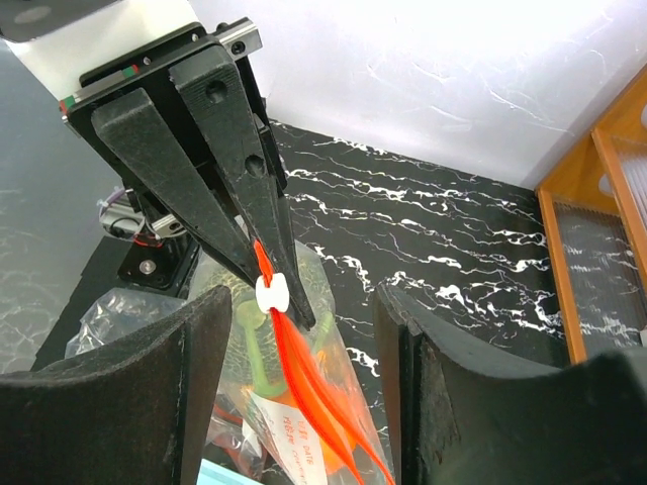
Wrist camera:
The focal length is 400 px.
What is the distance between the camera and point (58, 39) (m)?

0.130 m, roughly.

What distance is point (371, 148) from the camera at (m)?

0.717 m or so.

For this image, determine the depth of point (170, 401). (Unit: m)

0.089 m.

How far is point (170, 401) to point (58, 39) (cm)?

My estimate is 12.3 cm.

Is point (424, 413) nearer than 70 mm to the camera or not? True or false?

False

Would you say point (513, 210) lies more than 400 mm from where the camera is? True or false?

True

